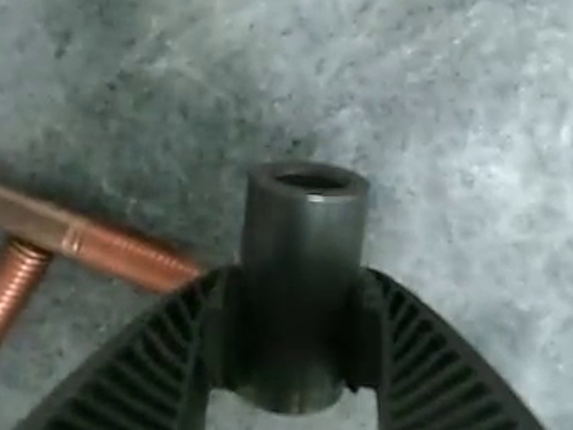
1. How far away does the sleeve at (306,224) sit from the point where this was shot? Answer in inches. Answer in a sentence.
I'd say 4.3 inches.
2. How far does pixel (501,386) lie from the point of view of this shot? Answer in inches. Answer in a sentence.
I'd estimate 3.8 inches.
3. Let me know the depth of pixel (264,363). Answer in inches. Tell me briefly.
4.7 inches or so.
